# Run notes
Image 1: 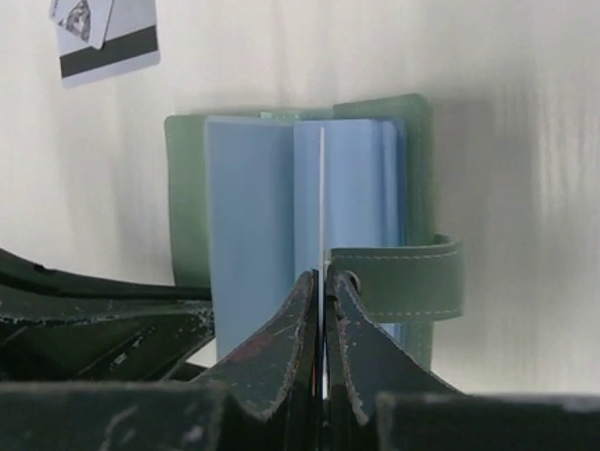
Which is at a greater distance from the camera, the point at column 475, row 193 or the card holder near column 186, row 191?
the card holder near column 186, row 191
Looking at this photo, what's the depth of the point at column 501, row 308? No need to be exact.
roughly 188 millimeters
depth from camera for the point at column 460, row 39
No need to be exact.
roughly 183 millimeters
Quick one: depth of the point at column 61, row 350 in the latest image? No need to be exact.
roughly 223 millimeters
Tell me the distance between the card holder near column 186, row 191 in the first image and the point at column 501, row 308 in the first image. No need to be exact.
roughly 160 millimeters
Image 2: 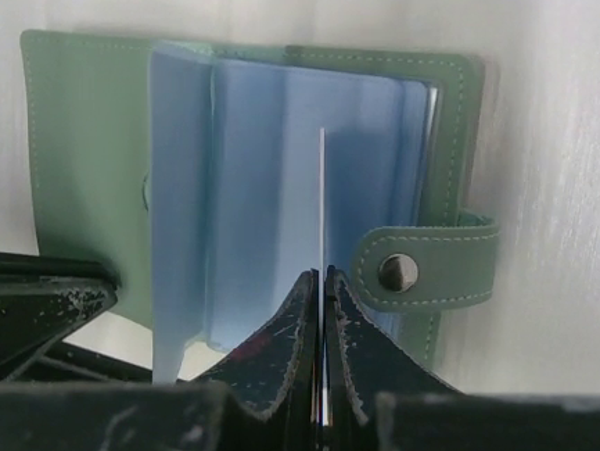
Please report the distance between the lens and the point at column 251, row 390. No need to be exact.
roughly 75 millimeters
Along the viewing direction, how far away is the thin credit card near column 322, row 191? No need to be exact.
roughly 160 millimeters
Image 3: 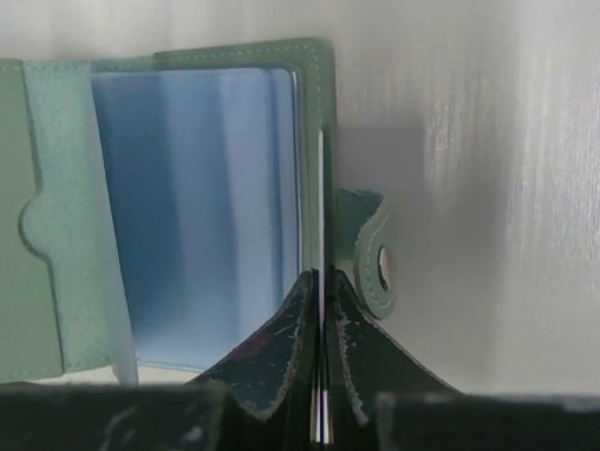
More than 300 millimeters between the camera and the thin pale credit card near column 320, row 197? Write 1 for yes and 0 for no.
0
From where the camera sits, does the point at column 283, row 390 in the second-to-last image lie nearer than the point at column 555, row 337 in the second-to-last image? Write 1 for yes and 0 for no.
1
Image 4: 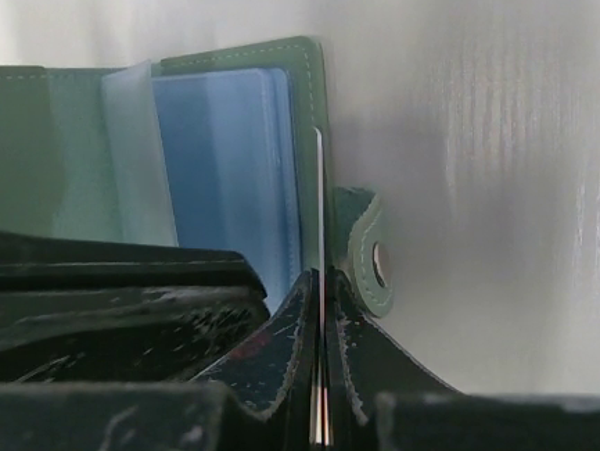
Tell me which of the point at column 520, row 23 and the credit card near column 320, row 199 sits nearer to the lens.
the point at column 520, row 23
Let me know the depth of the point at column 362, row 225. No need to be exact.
roughly 144 millimeters
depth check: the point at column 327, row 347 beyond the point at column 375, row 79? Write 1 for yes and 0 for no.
0
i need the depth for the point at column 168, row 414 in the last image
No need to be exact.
roughly 34 millimeters
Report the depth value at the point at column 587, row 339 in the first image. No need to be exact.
roughly 172 millimeters
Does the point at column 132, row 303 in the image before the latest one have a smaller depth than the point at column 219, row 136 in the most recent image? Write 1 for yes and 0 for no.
0
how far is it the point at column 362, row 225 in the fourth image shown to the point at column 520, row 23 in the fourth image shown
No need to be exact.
roughly 63 millimeters
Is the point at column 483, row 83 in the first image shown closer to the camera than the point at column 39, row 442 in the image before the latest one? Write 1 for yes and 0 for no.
0
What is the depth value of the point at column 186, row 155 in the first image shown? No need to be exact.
roughly 271 millimeters
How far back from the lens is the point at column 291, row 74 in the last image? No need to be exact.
roughly 152 millimeters
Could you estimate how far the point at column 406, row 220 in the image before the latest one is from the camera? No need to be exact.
roughly 149 millimeters
